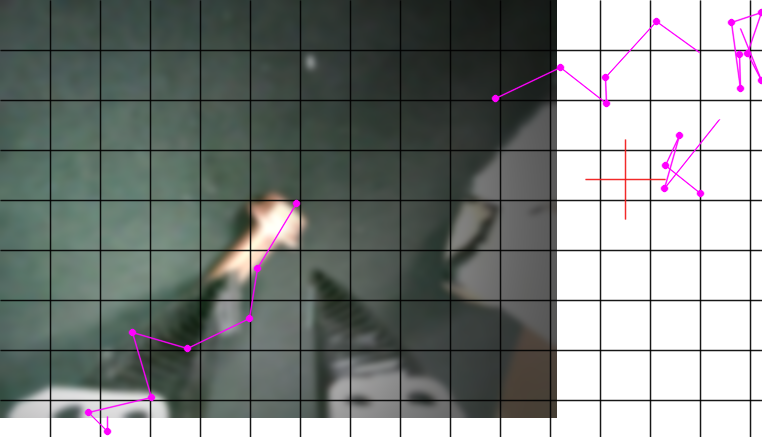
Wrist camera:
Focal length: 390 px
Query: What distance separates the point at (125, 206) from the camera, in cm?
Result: about 12.2 centimeters
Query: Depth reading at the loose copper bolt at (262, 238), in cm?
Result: about 13.6 centimeters
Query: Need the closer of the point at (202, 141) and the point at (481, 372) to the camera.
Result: the point at (202, 141)
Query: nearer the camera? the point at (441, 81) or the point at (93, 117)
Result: the point at (93, 117)
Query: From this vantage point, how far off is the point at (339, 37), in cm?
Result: about 12.7 centimeters
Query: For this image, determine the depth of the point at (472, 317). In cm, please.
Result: about 25.1 centimeters
